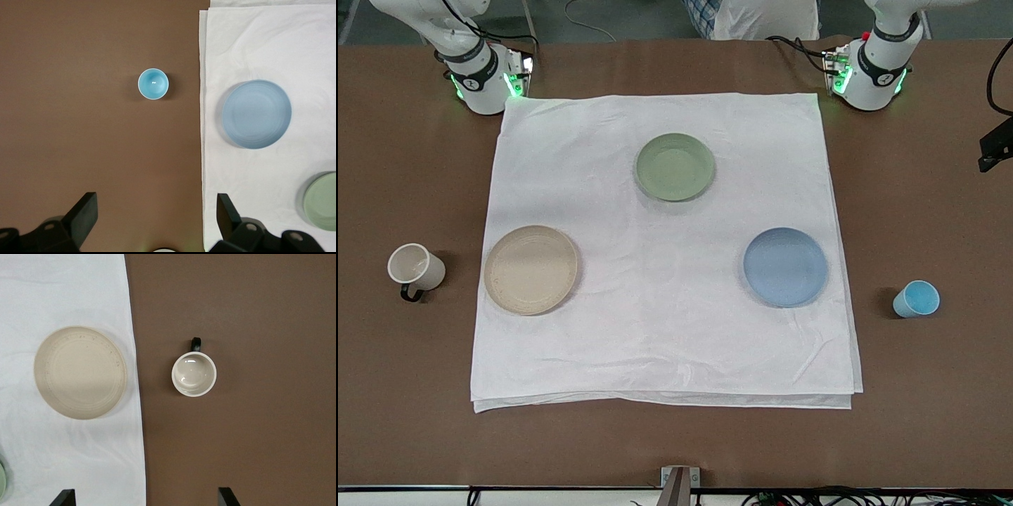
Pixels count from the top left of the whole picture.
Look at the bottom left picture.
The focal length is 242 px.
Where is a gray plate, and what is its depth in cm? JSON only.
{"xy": [81, 372], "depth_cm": 58.6}
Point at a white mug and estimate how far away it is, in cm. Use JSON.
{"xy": [194, 374], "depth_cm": 58.5}
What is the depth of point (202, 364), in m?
0.572
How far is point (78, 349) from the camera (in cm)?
57.3
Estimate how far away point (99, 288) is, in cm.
54.6
